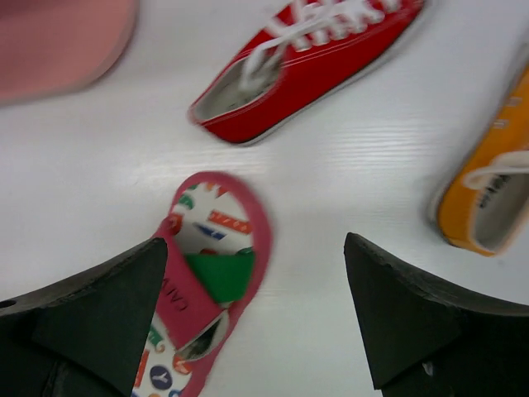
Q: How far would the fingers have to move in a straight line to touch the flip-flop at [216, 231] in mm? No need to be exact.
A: Approx. 162 millimetres.
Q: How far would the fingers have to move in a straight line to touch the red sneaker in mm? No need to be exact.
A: Approx. 180 millimetres.
